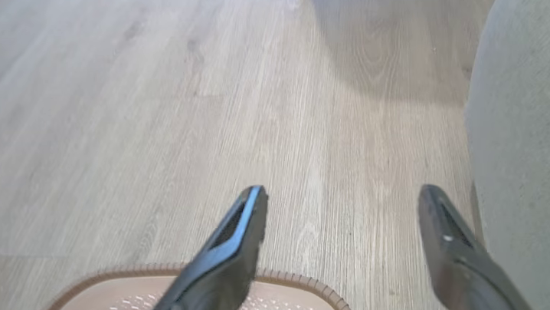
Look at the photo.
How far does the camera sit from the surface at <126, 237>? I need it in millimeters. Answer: 584mm.
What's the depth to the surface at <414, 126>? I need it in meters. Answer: 0.560m.
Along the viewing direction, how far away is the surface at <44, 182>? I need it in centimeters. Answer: 69.4cm.
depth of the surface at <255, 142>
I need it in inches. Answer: 24.6in.
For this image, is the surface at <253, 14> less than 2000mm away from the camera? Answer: Yes.
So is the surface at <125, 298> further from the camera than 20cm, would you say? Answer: Yes.
